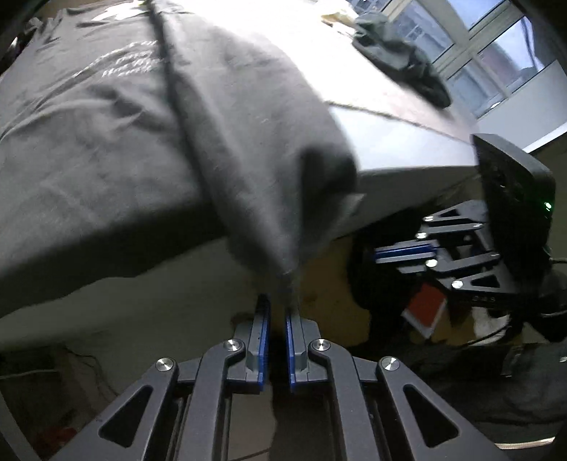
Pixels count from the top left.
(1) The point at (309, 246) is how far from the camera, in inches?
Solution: about 4.5 inches
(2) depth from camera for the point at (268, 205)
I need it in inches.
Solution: about 3.6 inches
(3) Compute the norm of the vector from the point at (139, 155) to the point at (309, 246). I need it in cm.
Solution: about 10.0 centimetres
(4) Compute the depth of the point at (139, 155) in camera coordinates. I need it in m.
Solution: about 0.090 metres
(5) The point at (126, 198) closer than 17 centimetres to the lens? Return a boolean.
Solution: true
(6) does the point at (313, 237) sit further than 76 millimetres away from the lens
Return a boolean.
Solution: true
